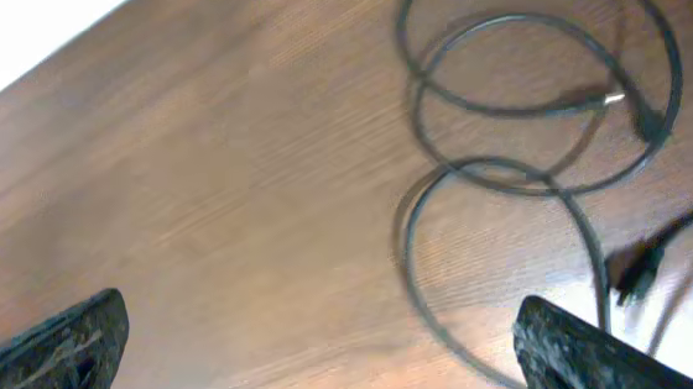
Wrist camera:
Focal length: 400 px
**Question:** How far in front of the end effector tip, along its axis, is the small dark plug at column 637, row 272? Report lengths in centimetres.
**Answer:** 17.2 cm

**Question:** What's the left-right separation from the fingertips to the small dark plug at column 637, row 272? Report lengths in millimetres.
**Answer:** Right 235 mm

